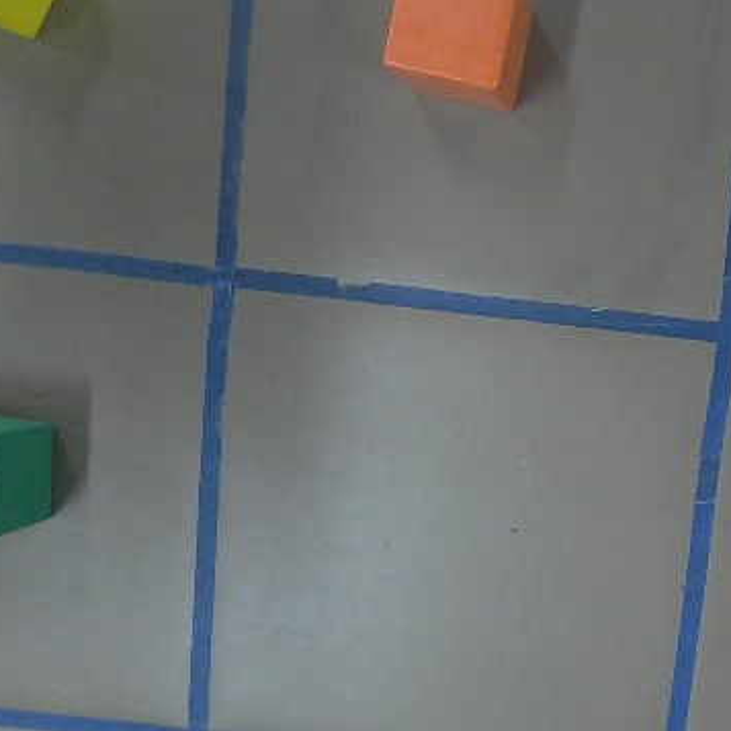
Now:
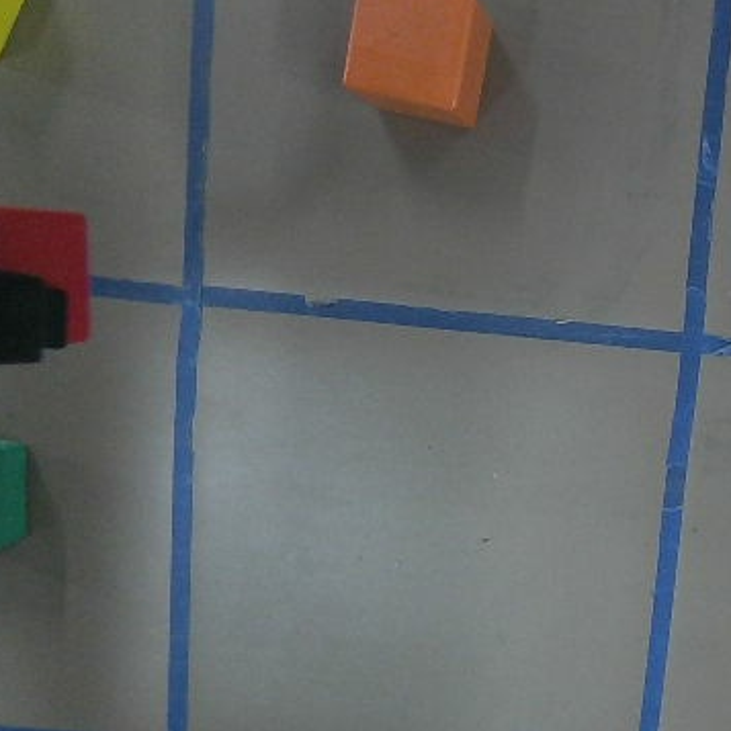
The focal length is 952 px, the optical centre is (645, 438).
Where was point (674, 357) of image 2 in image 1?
[710, 347]
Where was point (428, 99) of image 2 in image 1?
[470, 79]
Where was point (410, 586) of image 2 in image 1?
[437, 576]
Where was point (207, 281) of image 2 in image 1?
[240, 263]
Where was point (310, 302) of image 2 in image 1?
[343, 285]
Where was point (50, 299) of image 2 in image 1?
moved
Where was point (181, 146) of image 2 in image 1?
[217, 126]
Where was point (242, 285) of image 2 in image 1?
[275, 267]
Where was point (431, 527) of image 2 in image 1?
[459, 515]
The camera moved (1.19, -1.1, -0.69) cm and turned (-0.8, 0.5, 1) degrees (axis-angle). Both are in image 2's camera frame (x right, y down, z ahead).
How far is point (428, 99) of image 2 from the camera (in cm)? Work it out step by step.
In image 1: (470, 79)
Lens distortion: small
With the camera's turn undone = (470, 79) rotated by (0.8, -0.5, -1) degrees = (454, 66)
Parallax in y = 66 - 99 = -33 px
Pixels from centre = 66 - 438 = -372 px
Depth = (focal length × move down - pixels from centre × move ahead) / parallax = (952 × (-1.1) - (-372) × (-0.69)) / (-33) = (-1047.2 - 256.68) / (-33) = -1303.88 / (-33) = 39.5 cm
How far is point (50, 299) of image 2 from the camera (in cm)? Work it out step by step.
In image 1: it moved, so can't triangulate
Depth by eye ≈ 28.0 cm
